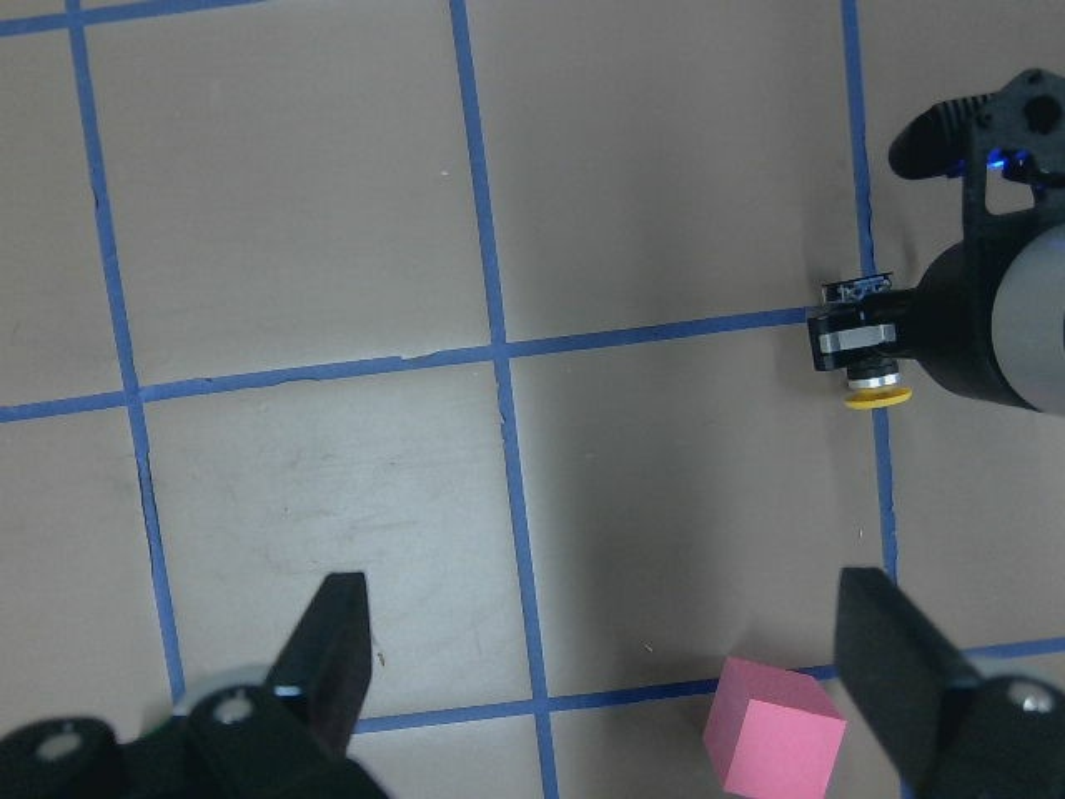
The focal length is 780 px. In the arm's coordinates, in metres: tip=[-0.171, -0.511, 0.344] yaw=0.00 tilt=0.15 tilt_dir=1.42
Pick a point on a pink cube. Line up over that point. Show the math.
Pink cube: pixel (774, 728)
Spot straight below the gripper: (566, 424)
Error right in the image ≈ 0.117 m
Error up in the image ≈ -0.175 m
Image right, in the arm's axes = (cos(yaw), sin(yaw)) = (cos(0.00), sin(0.00)) = (1.000, 0.000)
Image up, in the arm's axes = (-sin(yaw), cos(yaw)) = (0.000, 1.000)
Move = error right * image right + error up * image up = 0.117 * (1.000, 0.000) + (-0.175) * (0.000, 1.000) = (0.117, -0.175) m
Target = tip + move = (-0.171, -0.511) + (0.117, -0.175) = (-0.054, -0.686) m
Length of the move = sqrt(0.117^2 + (-0.175)^2) = 0.211 m
Lined up already (within 0.02 m)? 0.211 >= 0.02, so no
